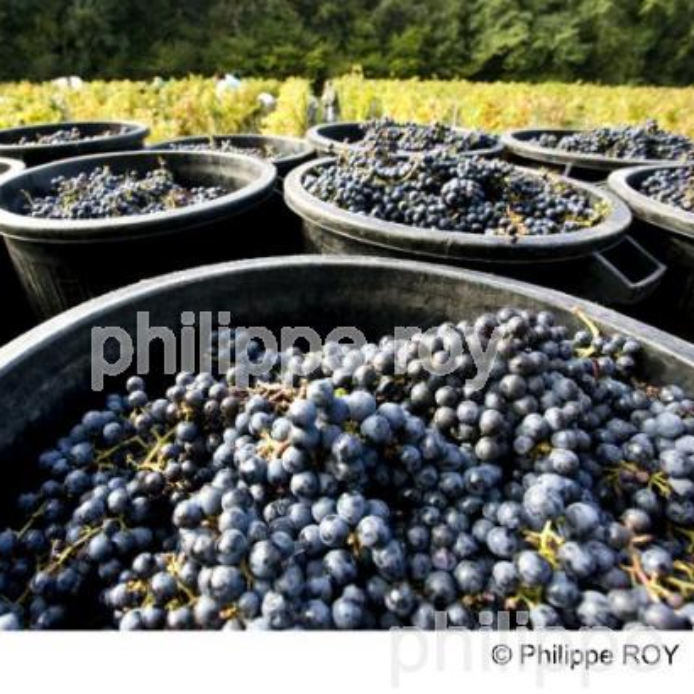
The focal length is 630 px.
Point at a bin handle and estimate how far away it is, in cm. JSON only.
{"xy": [622, 280], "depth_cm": 96.6}
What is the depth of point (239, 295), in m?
0.809
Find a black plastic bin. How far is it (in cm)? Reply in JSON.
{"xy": [508, 258], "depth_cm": 90.0}
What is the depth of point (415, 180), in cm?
114.0
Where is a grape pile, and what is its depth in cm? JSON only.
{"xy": [452, 193], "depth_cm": 106.1}
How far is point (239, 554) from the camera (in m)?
0.521
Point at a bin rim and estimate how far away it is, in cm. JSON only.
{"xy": [457, 239], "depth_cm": 90.0}
